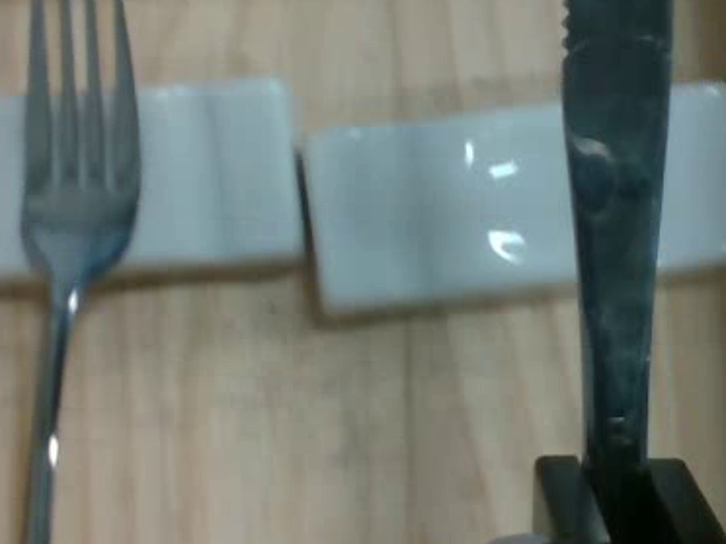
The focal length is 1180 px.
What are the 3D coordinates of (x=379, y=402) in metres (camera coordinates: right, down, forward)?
(0.004, 0.030, 0.273)

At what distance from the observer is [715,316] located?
0.28 meters

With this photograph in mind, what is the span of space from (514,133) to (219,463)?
0.331 ft

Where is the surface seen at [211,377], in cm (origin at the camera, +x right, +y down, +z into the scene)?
(-3.5, 2.4, 27.4)

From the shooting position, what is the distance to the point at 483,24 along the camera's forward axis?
0.905 ft

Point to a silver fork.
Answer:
[69, 195]

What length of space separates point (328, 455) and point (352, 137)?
73 mm

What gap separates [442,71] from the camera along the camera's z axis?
275mm

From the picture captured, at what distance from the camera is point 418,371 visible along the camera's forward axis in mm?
273

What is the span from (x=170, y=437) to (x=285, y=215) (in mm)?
58

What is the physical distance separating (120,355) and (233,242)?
39 mm

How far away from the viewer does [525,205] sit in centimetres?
26.3

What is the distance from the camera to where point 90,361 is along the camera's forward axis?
27.3 centimetres

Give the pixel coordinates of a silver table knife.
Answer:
[611, 139]

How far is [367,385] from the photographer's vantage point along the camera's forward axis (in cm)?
27.4

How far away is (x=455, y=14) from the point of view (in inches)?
10.86
